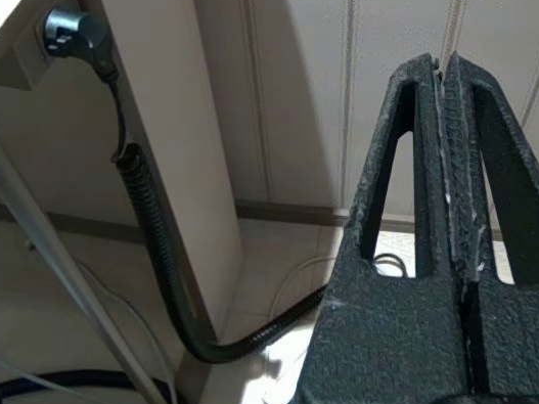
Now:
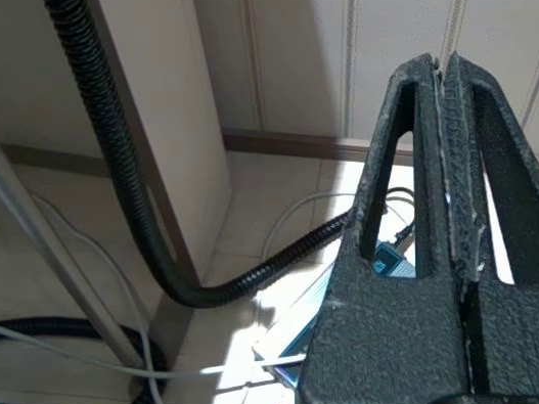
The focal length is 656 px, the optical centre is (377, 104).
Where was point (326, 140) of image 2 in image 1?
[325, 210]
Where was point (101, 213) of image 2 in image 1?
[131, 275]
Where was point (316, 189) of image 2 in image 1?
[316, 254]
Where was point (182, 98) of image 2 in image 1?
[207, 198]
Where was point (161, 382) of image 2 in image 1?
out of view
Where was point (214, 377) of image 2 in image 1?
out of view
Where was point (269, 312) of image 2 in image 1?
[276, 364]
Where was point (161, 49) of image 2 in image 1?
[192, 169]
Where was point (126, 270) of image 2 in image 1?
[154, 327]
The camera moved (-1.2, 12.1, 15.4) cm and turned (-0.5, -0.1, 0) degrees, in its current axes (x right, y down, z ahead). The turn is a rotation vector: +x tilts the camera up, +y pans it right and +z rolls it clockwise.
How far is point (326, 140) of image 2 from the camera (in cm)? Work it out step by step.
Same point in image 1: (325, 210)
Lens distortion: small
Corrected for the turn = (325, 210) rotated by (0.5, 0.1, 0) degrees = (326, 204)
Shift in y = 204 - 140 = 64 px
Pixels from centre = 204 - 104 = 100 px
Depth = (focal length × move down - pixels from centre × move ahead) / shift = (656 × 12.1 - 100 × 15.4) / 64 = (7937.6 - 1540) / 64 = 6397.6 / 64 = 100.0 cm
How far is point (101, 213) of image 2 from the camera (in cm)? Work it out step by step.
Same point in image 1: (131, 275)
Lens distortion: small
Corrected for the turn = (131, 275) rotated by (0.5, 0.1, 0) degrees = (133, 269)
Shift in y = 269 - 213 = 56 px
Pixels from centre = 269 - 104 = 165 px
Depth = (focal length × move down - pixels from centre × move ahead) / shift = (656 × 12.1 - 165 × 15.4) / 56 = (7937.6 - 2541) / 56 = 5396.6 / 56 = 96.4 cm
